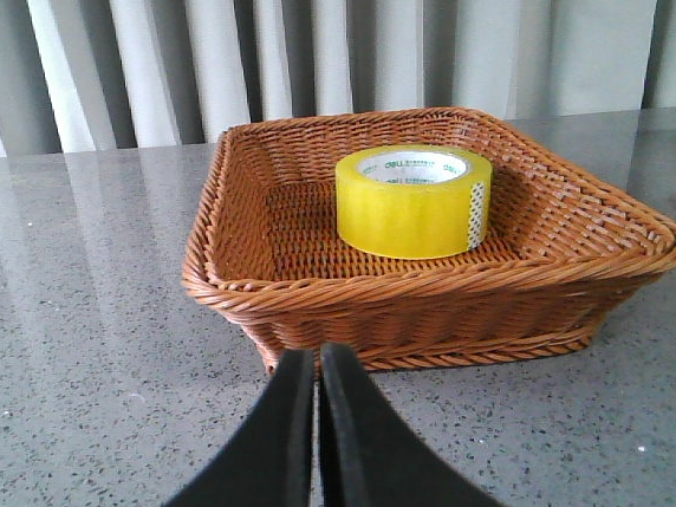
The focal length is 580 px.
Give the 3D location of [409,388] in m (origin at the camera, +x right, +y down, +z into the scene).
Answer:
(0.036, 0.068, 0.298)

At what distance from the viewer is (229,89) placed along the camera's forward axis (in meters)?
0.733

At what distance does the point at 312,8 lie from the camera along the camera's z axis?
71.6 centimetres

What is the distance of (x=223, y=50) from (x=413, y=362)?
54.1cm

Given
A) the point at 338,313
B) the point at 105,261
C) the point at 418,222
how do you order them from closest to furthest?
the point at 338,313
the point at 418,222
the point at 105,261

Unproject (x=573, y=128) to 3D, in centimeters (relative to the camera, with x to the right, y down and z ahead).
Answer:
(29.3, -15.6, 72.7)

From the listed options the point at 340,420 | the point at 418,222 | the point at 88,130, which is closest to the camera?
the point at 340,420

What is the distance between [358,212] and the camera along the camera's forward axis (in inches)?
15.95

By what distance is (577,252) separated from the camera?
34.8 cm

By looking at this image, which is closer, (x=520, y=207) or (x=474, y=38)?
(x=520, y=207)

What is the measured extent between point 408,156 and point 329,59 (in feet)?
1.127

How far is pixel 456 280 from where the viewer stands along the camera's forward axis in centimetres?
25.0

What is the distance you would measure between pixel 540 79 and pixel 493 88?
0.269 ft

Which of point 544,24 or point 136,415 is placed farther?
point 544,24

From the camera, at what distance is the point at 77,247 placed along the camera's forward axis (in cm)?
47.5

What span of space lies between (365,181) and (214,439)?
19.8 cm

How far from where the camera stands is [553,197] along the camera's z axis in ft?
1.251

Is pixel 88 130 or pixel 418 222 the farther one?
pixel 88 130

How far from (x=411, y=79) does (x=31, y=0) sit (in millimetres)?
462

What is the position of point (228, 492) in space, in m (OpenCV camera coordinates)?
(-0.013, 0.027, 0.067)

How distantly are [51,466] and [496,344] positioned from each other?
22.0 centimetres

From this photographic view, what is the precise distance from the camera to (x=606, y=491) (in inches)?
9.35

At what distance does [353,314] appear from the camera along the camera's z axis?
0.861 ft
